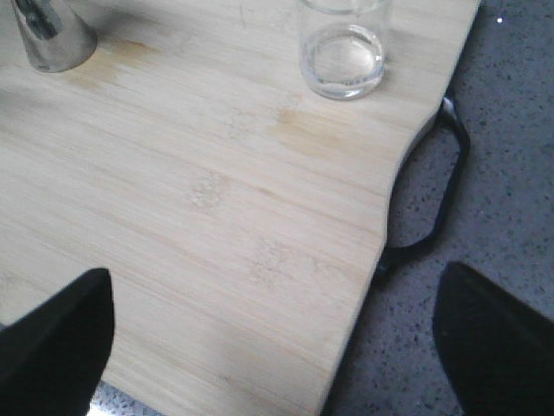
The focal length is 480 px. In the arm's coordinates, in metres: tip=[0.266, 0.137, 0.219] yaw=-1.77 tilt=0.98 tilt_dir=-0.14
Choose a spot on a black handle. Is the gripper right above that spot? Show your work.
Black handle: at (394, 257)
Going straight down, the gripper lands at: (306, 376)
Gap right in the image ~ 0.040 m
Gap up in the image ~ 0.046 m
Image right, in the arm's axes = (cos(yaw), sin(yaw)) = (cos(-1.77), sin(-1.77)) = (-0.198, -0.980)
Image up, in the arm's axes = (-sin(yaw), cos(yaw)) = (0.980, -0.198)
Move = gap right * image right + gap up * image up = 0.040 * (-0.198, -0.980) + 0.046 * (0.980, -0.198) = (0.037, -0.048) m
Goal = tip + move = (0.266, 0.137) + (0.037, -0.048) = (0.303, 0.089) m
Length of the move = sqrt(0.037**2 + (-0.048)**2) = 0.061 m
Lined up (within 0.02 m)? 0.061 >= 0.02, so no
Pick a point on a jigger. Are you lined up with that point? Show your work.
Jigger: at (58, 41)
Going straight down, the gripper lands at: (306, 376)
Gap right in the image ~ -0.123 m
Gap up in the image ~ 0.172 m
Image right, in the arm's axes = (cos(yaw), sin(yaw)) = (cos(-1.77), sin(-1.77)) = (-0.198, -0.980)
Image up, in the arm's axes = (-sin(yaw), cos(yaw)) = (0.980, -0.198)
Move = gap right * image right + gap up * image up = -0.123 * (-0.198, -0.980) + 0.172 * (0.980, -0.198) = (0.193, 0.086) m
Goal = tip + move = (0.266, 0.137) + (0.193, 0.086) = (0.459, 0.223) m
Length of the move = sqrt(0.193**2 + 0.086**2) = 0.211 m
Lined up (within 0.02 m)? 0.211 >= 0.02, so no
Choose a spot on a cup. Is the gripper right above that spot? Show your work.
Cup: at (335, 16)
Going straight down, the gripper lands at: (306, 376)
Gap right in the image ~ 0.024 m
Gap up in the image ~ 0.129 m
Image right, in the arm's axes = (cos(yaw), sin(yaw)) = (cos(-1.77), sin(-1.77)) = (-0.198, -0.980)
Image up, in the arm's axes = (-sin(yaw), cos(yaw)) = (0.980, -0.198)
Move = gap right * image right + gap up * image up = 0.024 * (-0.198, -0.980) + 0.129 * (0.980, -0.198) = (0.122, -0.049) m
Goal = tip + move = (0.266, 0.137) + (0.122, -0.049) = (0.388, 0.088) m
Length of the move = sqrt(0.122**2 + (-0.049)**2) = 0.131 m
Lined up (within 0.02 m)? 0.131 >= 0.02, so no
